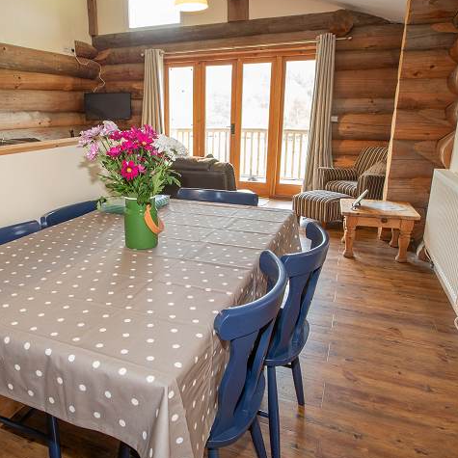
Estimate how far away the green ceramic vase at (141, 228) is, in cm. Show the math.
Edge pixels: (135, 199), (135, 250)
Physical span ≈ 19.8 cm
Span in the image = 250 − 199 = 51 px
Focal length ≈ 410 px
Depth = focal length × physical span / span in the image = 410 × 19.8 / 51 = 159.2 cm
